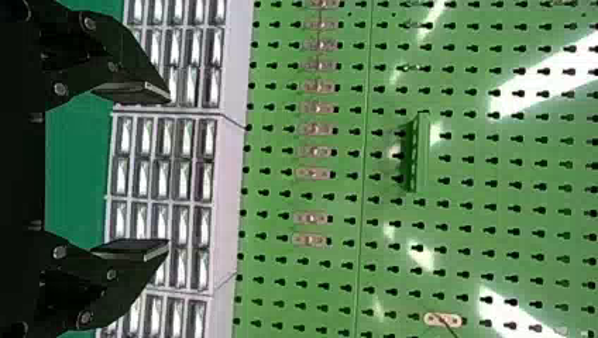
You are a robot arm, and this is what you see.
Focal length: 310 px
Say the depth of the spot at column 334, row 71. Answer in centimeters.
69.5cm
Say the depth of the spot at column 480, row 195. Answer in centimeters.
65.0cm
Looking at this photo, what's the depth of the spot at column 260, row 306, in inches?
27.1in
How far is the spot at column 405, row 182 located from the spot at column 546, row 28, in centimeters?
46.3cm
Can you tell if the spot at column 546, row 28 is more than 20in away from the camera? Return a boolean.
true
